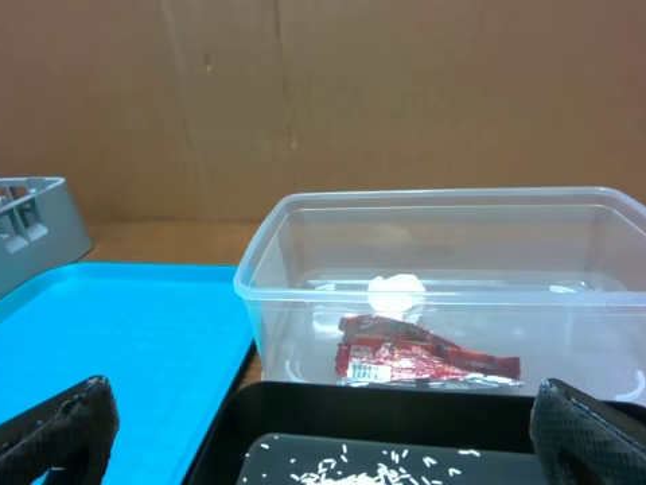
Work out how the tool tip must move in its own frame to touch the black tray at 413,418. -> 5.9 cm right, 15.0 cm down, 13.7 cm forward
